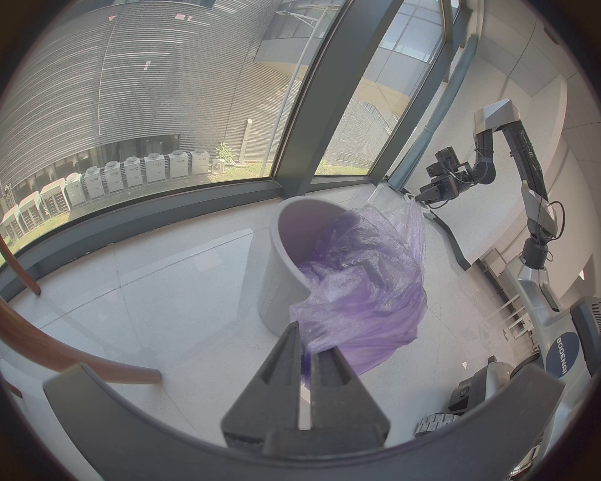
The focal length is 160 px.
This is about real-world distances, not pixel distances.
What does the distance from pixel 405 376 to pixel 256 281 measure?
0.51 m

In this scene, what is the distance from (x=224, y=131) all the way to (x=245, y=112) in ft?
0.30

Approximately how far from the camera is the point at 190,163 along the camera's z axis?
1.382 feet

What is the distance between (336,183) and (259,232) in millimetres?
778

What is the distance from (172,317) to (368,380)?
1.530 ft

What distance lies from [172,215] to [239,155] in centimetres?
31.3

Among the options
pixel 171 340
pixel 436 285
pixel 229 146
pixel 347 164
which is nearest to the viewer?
pixel 171 340

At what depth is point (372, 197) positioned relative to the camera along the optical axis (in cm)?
131.8

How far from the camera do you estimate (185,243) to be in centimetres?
38.4

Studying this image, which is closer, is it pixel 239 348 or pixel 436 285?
pixel 239 348

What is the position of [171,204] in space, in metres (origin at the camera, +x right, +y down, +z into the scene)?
(-0.371, -0.105, 0.389)

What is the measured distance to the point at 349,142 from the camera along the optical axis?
38.94 inches

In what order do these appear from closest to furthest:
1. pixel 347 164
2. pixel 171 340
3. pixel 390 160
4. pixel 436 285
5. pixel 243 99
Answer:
pixel 171 340 → pixel 243 99 → pixel 436 285 → pixel 347 164 → pixel 390 160

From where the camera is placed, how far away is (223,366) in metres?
0.24

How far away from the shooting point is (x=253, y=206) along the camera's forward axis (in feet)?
2.01

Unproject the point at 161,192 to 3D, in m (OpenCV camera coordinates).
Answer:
(-0.423, -0.148, 0.391)

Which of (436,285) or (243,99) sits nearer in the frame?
(243,99)

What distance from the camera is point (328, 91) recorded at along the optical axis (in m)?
0.42

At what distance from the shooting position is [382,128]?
45.96 inches

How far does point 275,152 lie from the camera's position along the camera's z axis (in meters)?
0.63

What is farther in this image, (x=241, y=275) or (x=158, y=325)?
(x=241, y=275)

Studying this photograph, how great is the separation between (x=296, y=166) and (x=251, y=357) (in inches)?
24.66

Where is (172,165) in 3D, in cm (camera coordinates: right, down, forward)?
(-37.8, -22.4, 37.9)
